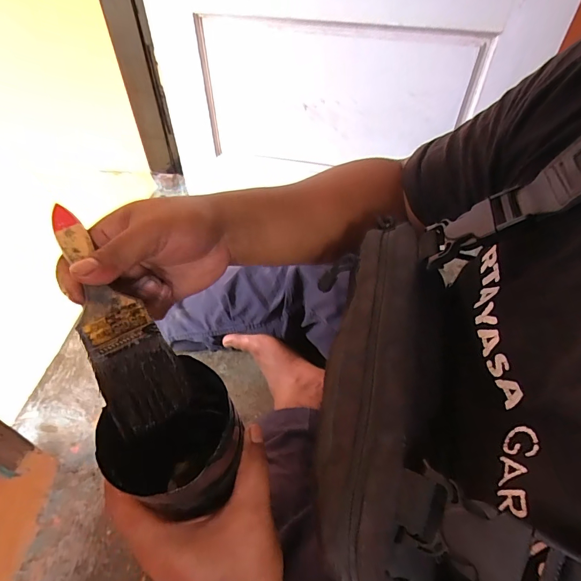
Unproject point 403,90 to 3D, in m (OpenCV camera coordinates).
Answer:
(0.206, -0.362, 0.687)

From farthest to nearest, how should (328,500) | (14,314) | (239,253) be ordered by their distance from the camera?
(14,314) → (239,253) → (328,500)

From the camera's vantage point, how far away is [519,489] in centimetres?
18.7

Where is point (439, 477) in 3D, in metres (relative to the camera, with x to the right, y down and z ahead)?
(0.070, 0.087, 0.177)

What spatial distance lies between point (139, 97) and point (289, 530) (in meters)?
0.993

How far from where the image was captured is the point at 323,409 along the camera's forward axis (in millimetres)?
236

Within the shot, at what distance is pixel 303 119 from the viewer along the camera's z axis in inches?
30.79

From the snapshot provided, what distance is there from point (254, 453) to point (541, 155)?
0.889 feet

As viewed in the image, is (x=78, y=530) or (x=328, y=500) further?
(x=78, y=530)

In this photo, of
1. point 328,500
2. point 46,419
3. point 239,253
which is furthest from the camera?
point 46,419

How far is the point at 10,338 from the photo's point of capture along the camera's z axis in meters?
1.326

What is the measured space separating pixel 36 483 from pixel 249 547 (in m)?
0.433

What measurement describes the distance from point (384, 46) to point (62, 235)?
610 millimetres

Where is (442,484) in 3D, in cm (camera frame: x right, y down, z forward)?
(7.1, 9.0, 17.5)

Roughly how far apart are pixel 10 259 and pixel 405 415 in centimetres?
148.2

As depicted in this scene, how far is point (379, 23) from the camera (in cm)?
61.1

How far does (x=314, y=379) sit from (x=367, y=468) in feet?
1.282

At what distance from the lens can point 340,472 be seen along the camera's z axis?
0.200m

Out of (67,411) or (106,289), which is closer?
(106,289)

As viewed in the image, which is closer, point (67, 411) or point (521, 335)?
point (521, 335)

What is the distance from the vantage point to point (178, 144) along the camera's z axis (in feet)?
3.107

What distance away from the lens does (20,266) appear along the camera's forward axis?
1.277 meters

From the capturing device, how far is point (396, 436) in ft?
0.664
